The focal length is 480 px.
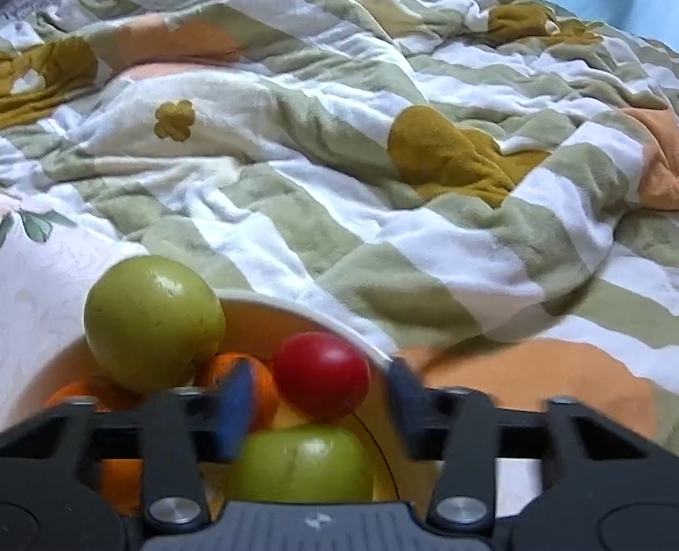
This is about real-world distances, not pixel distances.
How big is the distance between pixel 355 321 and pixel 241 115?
33.5 centimetres

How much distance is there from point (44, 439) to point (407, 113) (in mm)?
519

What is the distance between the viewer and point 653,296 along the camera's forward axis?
43.4 centimetres

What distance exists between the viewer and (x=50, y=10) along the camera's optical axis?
78.9 centimetres

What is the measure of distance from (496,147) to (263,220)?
297 mm

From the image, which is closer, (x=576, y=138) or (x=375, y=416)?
(x=375, y=416)

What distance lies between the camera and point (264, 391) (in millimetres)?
179

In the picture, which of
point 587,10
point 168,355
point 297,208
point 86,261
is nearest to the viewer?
point 168,355

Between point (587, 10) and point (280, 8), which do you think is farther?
point (587, 10)

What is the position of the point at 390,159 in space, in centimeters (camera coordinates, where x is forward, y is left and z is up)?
(53.1, -5.8, 12.9)

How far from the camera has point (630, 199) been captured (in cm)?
48.3

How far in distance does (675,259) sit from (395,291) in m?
0.351

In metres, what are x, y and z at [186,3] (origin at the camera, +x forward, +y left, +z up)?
(0.706, 0.257, 0.461)

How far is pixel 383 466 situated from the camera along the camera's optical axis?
0.179 m

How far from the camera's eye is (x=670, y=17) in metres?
0.856

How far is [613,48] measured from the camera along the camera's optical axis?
0.677m

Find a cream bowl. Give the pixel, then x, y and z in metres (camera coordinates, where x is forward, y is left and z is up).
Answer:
(261, 303), at (0.198, 0.032, -0.012)

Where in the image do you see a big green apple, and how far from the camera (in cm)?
(153,323), 15.6 cm

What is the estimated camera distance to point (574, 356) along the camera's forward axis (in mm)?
365
